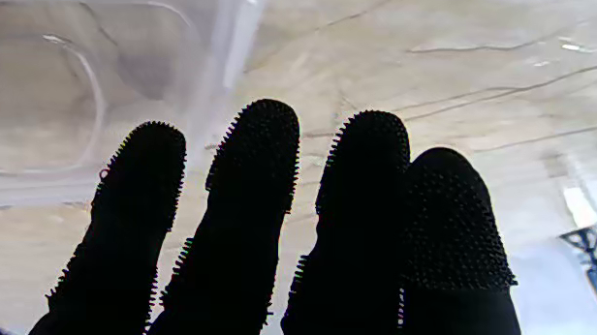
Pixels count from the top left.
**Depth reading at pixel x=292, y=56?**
about 166 millimetres

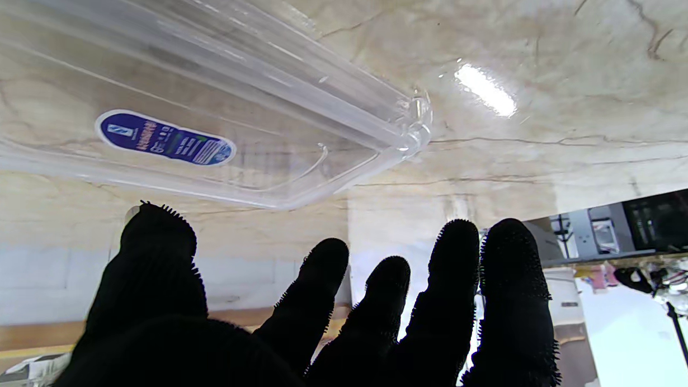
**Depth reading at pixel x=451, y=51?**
about 111 millimetres

